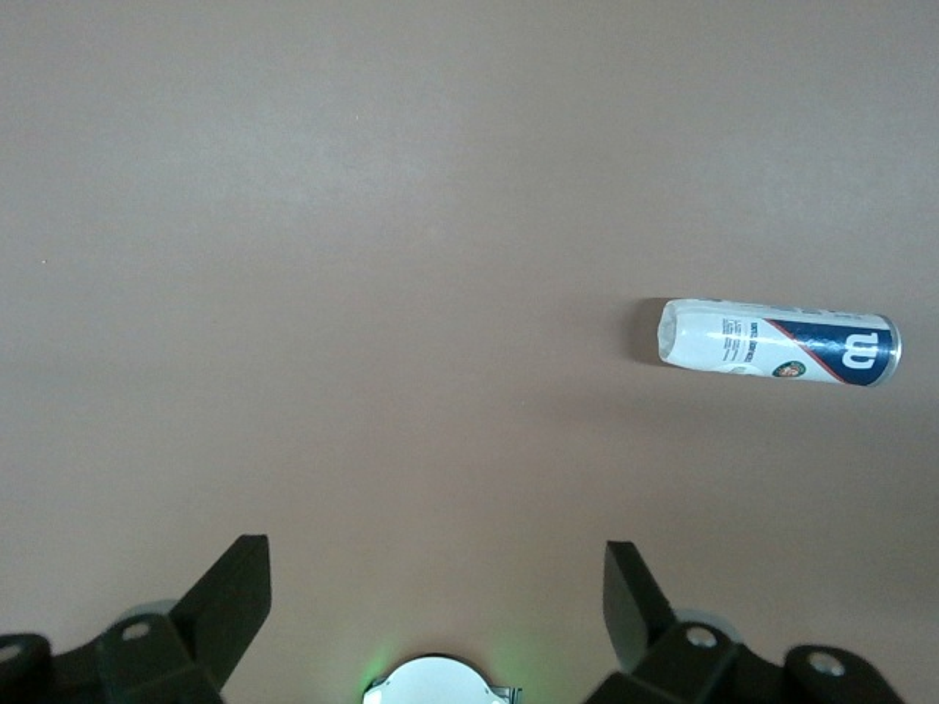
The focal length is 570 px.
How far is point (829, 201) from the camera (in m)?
0.583
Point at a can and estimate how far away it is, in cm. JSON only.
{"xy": [706, 333], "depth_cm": 54.4}
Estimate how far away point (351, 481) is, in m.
0.671
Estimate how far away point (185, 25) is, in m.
0.568
